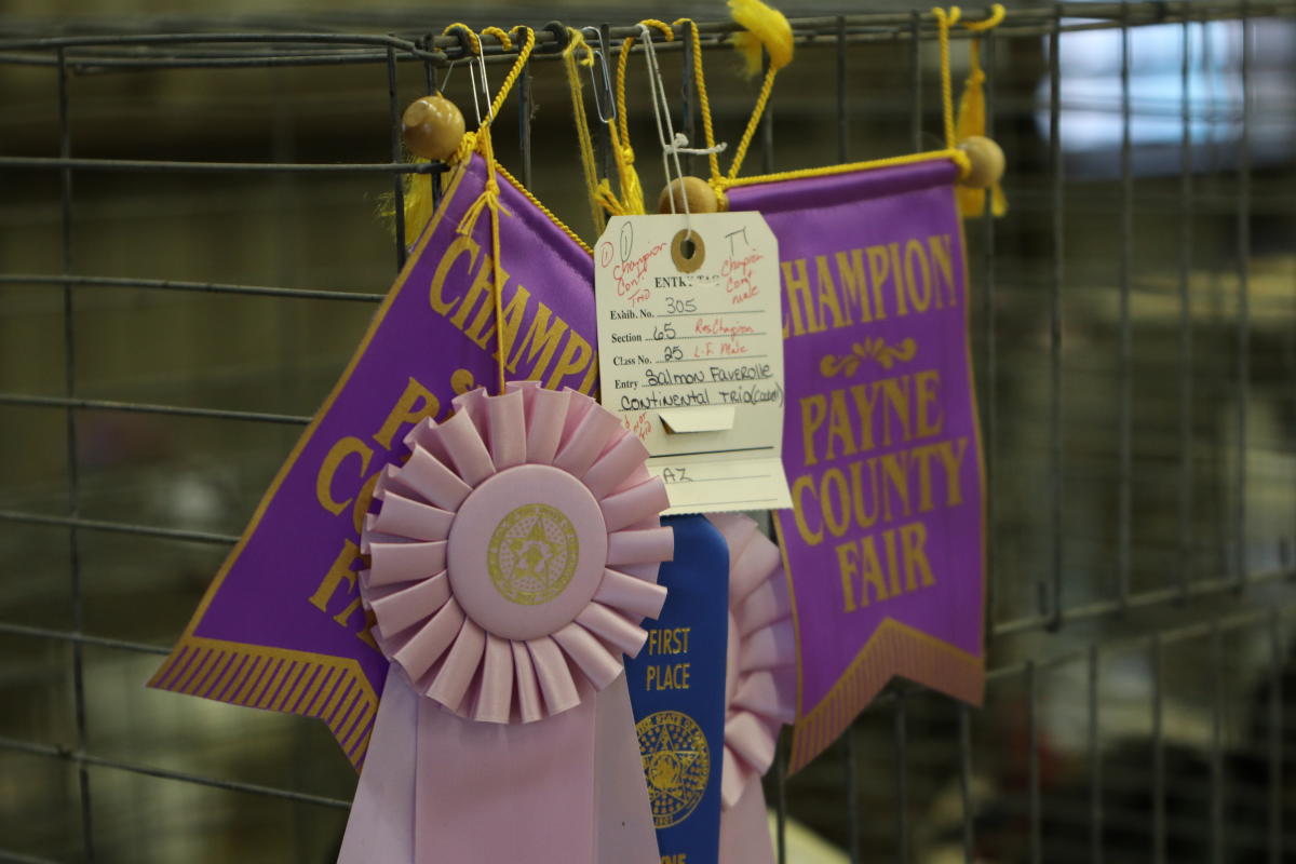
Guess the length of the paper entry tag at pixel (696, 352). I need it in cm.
11.0

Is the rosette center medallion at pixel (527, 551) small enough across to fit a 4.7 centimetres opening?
nope

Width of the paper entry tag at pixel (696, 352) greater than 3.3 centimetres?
yep

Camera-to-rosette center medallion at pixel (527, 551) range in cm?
70.9

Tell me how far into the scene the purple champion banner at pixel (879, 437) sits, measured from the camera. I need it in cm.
82.6

